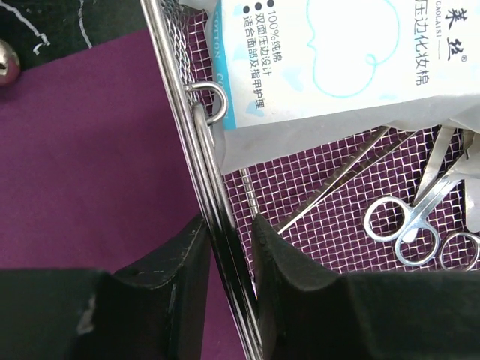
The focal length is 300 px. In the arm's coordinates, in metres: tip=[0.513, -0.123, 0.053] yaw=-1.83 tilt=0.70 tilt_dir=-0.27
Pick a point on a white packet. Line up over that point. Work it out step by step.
White packet: at (313, 73)
Where the gripper would land: (231, 219)
Offset right in the picture ≈ 0.036 m
Offset up in the picture ≈ 0.070 m
Picture right, in the arm's axes = (cos(yaw), sin(yaw)) = (cos(-1.83), sin(-1.83)) = (-0.256, -0.967)
Picture up, in the arm's axes = (-sin(yaw), cos(yaw)) = (0.967, -0.256)
Move = offset right × picture right + offset up × picture up = 0.036 × (-0.256, -0.967) + 0.070 × (0.967, -0.256) = (0.058, -0.053) m
New position = tip + move = (0.513, -0.123) + (0.058, -0.053) = (0.571, -0.176) m
Length of the move = √(0.058² + (-0.053)²) = 0.079 m
Lined up before moving (within 0.02 m)? 0.079 ≥ 0.02, so no
